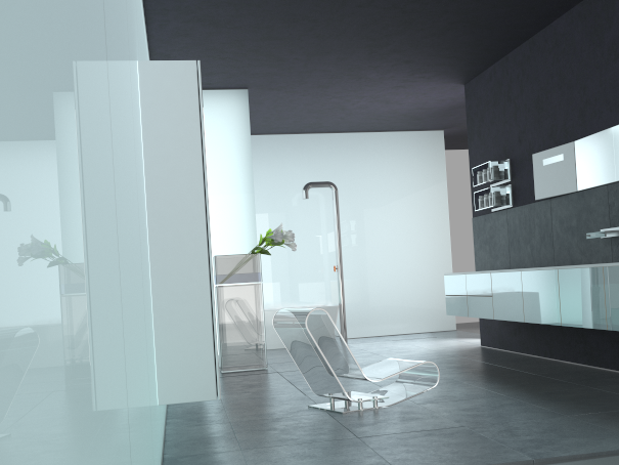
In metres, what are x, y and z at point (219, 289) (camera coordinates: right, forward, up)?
(-1.13, 11.63, -0.72)

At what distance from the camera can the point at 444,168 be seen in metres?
17.0

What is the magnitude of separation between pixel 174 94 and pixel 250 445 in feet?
7.85

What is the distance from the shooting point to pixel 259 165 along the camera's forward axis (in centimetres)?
1648

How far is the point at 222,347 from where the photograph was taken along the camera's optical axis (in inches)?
456

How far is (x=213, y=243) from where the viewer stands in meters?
12.4

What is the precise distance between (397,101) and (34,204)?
1323 centimetres

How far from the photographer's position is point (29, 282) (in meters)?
1.07

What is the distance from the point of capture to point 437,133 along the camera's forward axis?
55.7 ft

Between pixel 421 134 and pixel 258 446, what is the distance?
37.9 ft

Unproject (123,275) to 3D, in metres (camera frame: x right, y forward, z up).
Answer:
(-0.59, 2.94, -0.14)

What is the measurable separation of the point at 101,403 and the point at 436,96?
1242cm

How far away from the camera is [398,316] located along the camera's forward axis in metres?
16.7

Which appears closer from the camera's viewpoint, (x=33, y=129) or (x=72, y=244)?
(x=33, y=129)

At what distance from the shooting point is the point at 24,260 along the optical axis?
104 cm

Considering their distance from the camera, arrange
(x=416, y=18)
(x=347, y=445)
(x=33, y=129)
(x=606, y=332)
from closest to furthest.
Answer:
1. (x=33, y=129)
2. (x=347, y=445)
3. (x=606, y=332)
4. (x=416, y=18)

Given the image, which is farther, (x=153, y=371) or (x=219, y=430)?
(x=219, y=430)

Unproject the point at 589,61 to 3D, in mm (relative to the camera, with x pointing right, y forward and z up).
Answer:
(2853, 9094, 1738)

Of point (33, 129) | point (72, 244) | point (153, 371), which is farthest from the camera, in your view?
point (153, 371)

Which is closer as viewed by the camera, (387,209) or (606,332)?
(606,332)

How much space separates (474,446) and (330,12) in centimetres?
522

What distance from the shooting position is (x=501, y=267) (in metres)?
11.8

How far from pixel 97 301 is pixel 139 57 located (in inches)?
195
